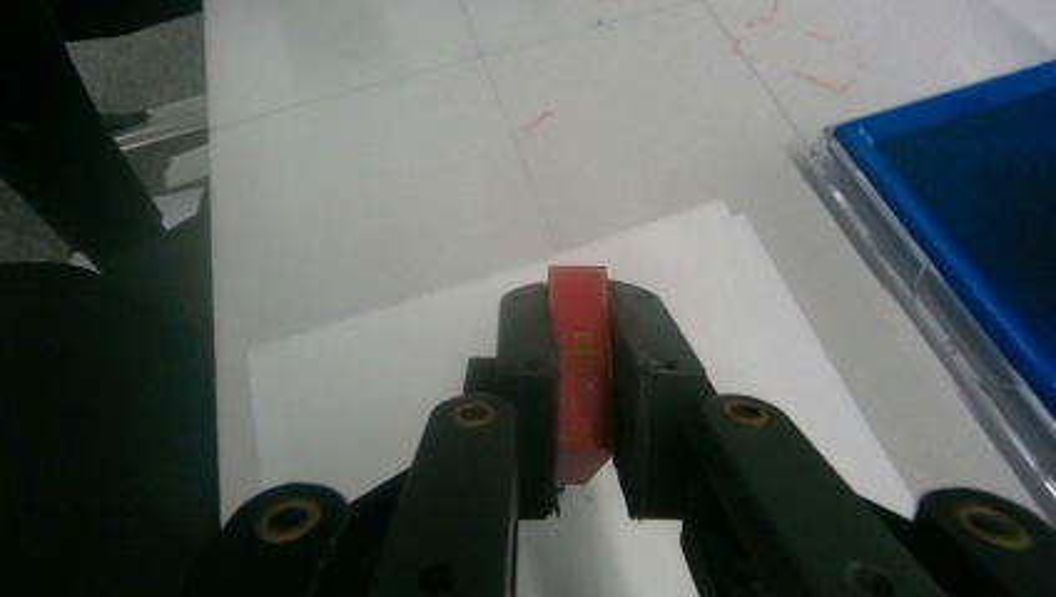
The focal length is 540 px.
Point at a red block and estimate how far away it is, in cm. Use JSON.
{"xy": [576, 284], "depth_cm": 10.5}
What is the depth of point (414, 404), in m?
0.15
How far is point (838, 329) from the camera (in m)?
0.15
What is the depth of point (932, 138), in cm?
15.9
